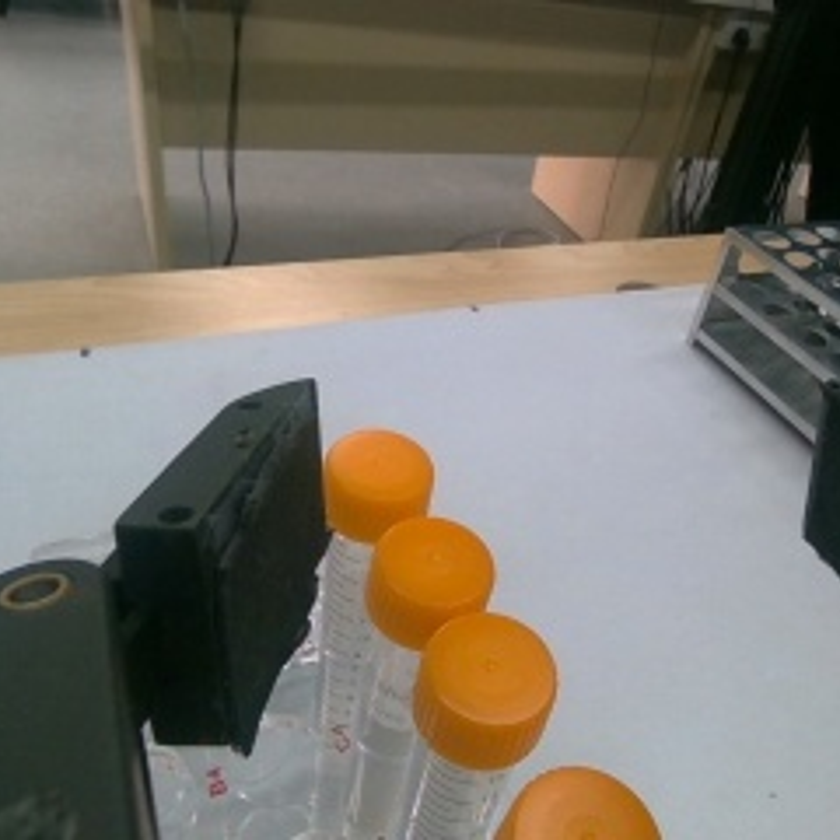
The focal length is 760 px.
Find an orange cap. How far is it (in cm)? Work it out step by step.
Location: (488, 673)
Opposite edges: (459, 765), (508, 619)
Size in pixels = √((508 − 459)² + (765 − 619)²) = 154 px
Real size ≈ 2.2 cm
Distance from the camera = focal length × real size / size in pixels = 760 × 2.2 / 154 = 10.9 cm
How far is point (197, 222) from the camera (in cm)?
174.5
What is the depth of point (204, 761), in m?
0.199
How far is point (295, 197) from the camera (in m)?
2.081
